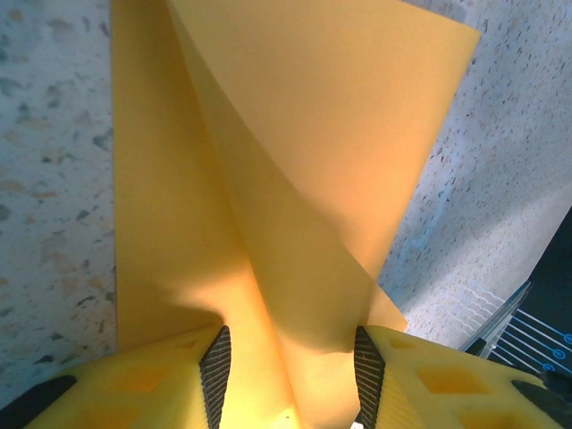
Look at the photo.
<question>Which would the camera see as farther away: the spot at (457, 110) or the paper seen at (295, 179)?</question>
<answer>The spot at (457, 110).</answer>
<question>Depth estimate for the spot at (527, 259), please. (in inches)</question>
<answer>17.5 in.</answer>
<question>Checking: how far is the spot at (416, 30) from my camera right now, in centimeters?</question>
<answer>8.8 cm.</answer>
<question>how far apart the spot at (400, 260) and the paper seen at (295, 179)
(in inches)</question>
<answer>3.6 in.</answer>
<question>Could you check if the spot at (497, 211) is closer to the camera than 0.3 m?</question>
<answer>Yes.</answer>
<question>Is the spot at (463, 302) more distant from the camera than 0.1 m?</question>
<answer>Yes.</answer>
